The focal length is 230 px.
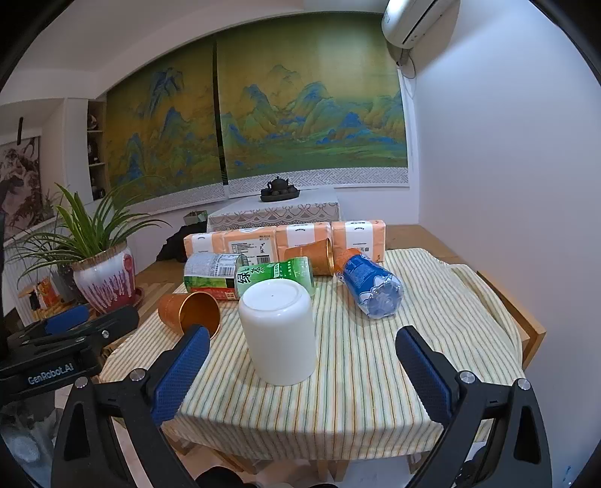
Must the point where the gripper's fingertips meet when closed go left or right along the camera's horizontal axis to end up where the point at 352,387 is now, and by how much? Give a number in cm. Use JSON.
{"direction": "right", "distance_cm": 5.3}

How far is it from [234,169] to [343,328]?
182.1cm

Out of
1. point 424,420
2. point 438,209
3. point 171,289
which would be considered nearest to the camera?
point 424,420

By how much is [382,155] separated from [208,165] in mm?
1461

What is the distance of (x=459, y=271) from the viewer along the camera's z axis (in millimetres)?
431

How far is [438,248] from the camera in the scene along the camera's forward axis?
1.316 meters

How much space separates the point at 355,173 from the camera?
1.726 meters

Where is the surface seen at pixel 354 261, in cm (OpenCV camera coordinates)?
(8.3, 0.2, 36.0)

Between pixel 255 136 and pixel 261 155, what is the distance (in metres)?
0.175

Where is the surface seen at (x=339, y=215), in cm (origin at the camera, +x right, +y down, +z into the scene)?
(18.6, -22.1, 112.6)

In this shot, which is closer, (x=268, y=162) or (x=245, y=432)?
(x=245, y=432)

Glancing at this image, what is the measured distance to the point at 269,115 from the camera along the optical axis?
1.582 metres

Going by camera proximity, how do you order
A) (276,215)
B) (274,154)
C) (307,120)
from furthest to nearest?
(274,154) → (307,120) → (276,215)

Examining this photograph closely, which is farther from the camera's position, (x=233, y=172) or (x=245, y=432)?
(x=233, y=172)

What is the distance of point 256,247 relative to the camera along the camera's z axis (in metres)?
0.491

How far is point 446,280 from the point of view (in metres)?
0.376

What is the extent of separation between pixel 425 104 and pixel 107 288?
197.4 centimetres

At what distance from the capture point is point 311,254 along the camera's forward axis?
0.427m

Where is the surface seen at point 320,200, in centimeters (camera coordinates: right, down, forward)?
(10.5, -31.9, 122.2)

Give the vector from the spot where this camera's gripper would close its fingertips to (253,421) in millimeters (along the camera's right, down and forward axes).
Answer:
(-48, 122, 54)

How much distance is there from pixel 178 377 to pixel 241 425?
155mm

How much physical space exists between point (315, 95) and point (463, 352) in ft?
6.236

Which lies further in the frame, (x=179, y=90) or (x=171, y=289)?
(x=179, y=90)

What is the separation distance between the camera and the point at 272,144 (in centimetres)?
168.8

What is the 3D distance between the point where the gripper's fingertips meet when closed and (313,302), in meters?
0.247

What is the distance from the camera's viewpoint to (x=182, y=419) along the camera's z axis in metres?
0.190

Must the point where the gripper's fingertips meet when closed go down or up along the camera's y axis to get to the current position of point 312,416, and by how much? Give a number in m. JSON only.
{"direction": "down", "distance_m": 0.114}
